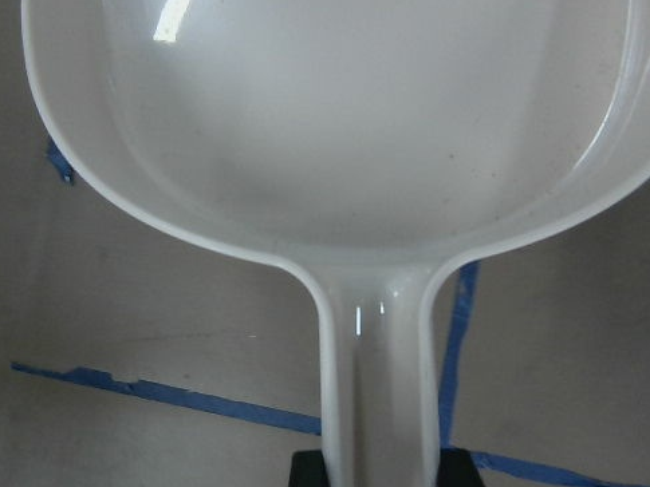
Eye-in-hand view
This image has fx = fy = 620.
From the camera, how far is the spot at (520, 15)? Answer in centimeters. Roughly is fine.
23 cm
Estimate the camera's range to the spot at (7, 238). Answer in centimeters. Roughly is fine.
31 cm
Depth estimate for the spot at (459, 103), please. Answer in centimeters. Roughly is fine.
23 cm
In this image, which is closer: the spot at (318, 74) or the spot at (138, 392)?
The spot at (318, 74)
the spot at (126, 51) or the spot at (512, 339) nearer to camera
The spot at (126, 51)
